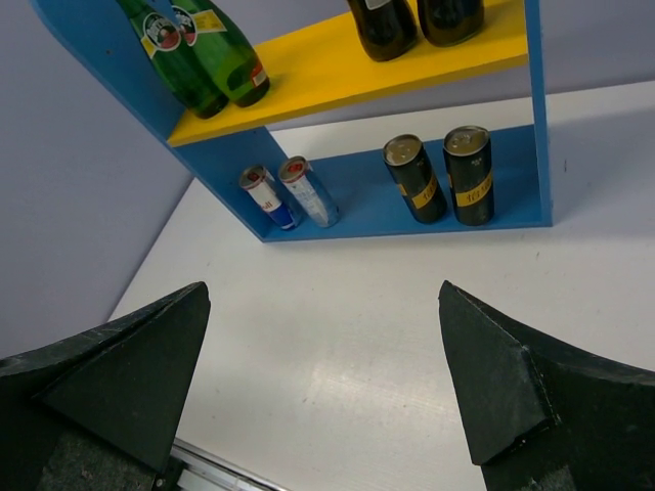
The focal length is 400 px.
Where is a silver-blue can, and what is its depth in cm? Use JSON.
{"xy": [297, 174], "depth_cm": 63.0}
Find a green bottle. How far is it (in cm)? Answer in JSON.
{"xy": [221, 46], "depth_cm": 47.9}
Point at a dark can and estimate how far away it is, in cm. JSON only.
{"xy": [405, 158], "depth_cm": 52.6}
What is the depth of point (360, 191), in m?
0.74
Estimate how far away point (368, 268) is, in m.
0.65
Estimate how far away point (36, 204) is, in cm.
76.9
